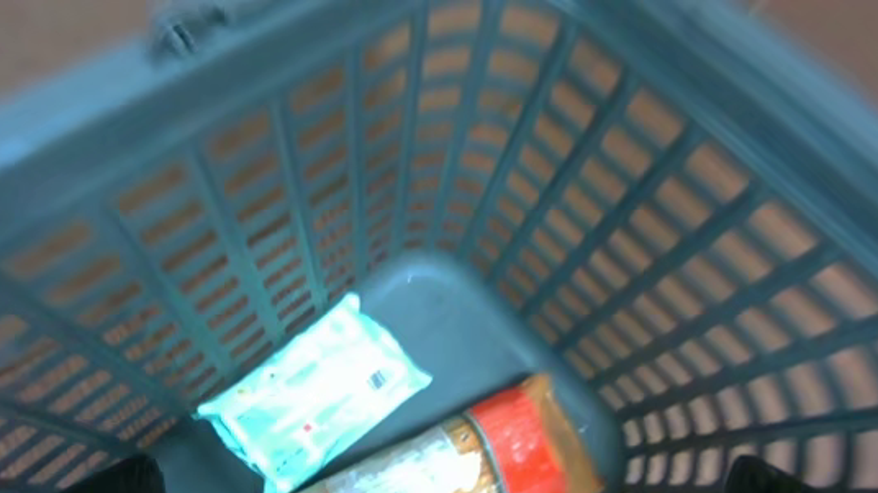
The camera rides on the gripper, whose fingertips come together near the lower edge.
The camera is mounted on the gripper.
Q1. What side-to-side motion aligns the claw with the grey basket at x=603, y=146?
A1. right: 3.1 inches

Q2. How much approach distance remains between the fingertips and the grey basket?
A2. 7.3 inches

Q3. Find the left/right offset of the pale green soft plastic packet relative to the tips of the gripper.
A3. left: 2.7 inches

